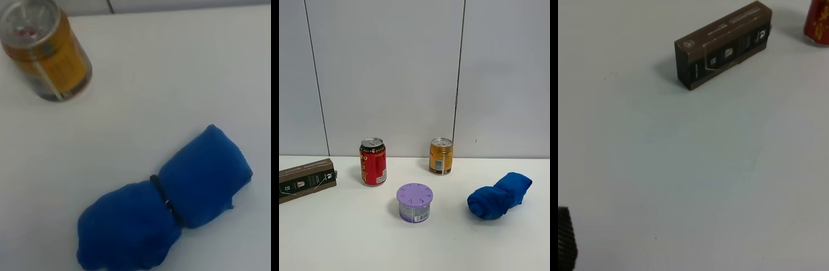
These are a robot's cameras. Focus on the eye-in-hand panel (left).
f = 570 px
With the gripper opened to 1 inch, will the gold can seen at (43, 47) fit between the fingers? Answer: no
How long is the gold can seen at (43, 47)? [inches] A rough figure will do. Answer: 4 inches
For the log: distance between the blue cloth seen at (165, 200) and the gold can seen at (43, 47)? [inches] A rough figure will do. Answer: 7 inches
